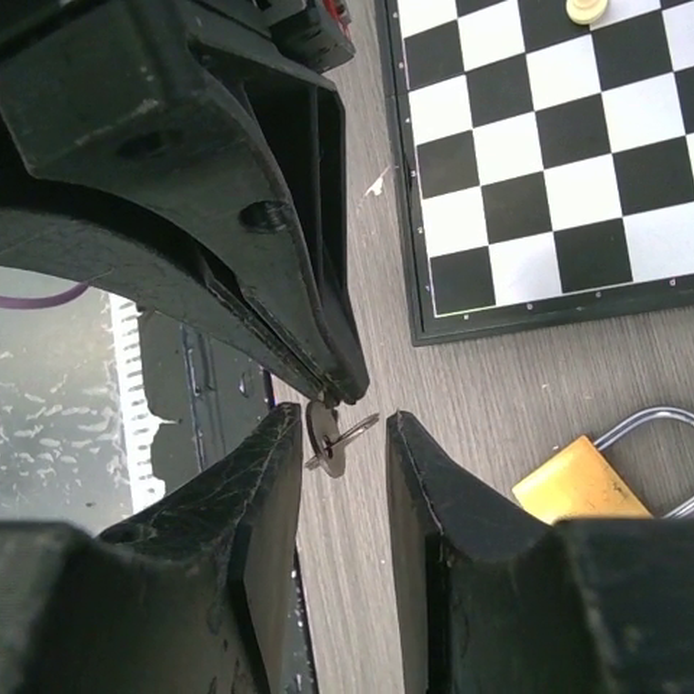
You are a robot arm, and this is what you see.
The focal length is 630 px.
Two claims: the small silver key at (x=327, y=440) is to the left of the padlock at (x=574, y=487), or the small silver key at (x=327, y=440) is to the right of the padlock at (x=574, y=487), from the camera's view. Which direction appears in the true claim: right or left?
left

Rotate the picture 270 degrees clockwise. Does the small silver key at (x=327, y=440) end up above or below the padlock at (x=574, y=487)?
below

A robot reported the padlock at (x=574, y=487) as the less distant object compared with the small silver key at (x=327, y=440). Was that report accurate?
no

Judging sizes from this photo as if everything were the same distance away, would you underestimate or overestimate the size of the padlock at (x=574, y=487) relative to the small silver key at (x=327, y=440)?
underestimate

